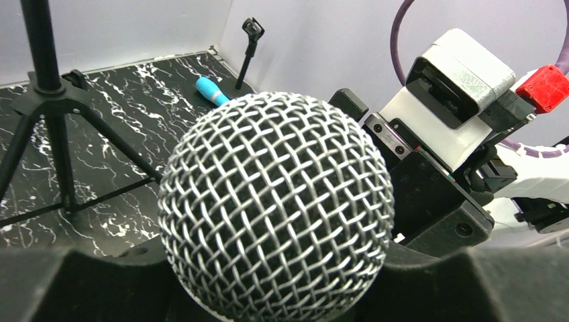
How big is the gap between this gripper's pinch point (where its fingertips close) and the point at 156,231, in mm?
438

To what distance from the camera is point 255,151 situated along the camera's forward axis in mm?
61

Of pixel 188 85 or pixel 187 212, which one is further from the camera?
pixel 188 85

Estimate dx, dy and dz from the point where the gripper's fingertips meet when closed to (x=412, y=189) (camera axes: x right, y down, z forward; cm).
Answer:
(8.4, -0.2, 2.9)

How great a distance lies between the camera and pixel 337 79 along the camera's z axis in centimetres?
78.3

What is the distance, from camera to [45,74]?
275mm

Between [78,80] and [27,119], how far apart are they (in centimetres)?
6.7

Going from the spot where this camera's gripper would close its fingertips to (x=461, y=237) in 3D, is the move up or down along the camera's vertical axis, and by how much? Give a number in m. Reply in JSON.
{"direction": "down", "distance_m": 0.024}

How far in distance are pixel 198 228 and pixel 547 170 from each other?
412 mm

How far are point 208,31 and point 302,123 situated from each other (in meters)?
0.960

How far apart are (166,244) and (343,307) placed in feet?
0.144

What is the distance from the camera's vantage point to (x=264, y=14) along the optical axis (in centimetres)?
83.8

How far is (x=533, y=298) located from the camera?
3.0 centimetres

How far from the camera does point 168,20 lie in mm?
769

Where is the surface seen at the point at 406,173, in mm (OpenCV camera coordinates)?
(79, 6, 178)

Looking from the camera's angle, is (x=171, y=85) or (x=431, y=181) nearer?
(x=431, y=181)

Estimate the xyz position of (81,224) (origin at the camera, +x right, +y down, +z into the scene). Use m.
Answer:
(-0.325, 0.099, 0.471)

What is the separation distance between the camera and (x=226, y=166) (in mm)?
61

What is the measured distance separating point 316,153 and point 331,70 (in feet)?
2.551

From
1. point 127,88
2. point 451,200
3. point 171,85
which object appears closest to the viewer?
point 451,200

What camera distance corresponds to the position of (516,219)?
429 millimetres

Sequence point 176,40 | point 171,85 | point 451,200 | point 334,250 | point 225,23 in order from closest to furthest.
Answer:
point 334,250 < point 451,200 < point 171,85 < point 176,40 < point 225,23

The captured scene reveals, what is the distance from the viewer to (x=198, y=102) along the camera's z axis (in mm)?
770

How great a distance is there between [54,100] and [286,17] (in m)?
0.664

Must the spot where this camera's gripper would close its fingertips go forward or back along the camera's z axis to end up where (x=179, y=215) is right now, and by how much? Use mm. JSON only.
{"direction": "back", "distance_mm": 87}

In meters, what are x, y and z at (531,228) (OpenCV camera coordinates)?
(0.380, 0.097, 0.432)

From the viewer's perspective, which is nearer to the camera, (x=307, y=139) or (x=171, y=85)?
(x=307, y=139)
